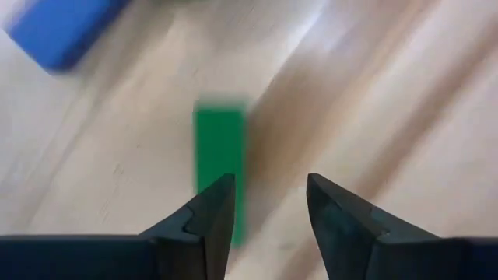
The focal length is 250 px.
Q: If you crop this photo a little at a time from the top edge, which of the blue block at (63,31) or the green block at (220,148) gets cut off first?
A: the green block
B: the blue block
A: B
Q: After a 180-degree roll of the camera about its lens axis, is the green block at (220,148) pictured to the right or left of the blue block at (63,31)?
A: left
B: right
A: A
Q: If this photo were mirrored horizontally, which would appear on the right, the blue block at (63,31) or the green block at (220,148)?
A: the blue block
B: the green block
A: A
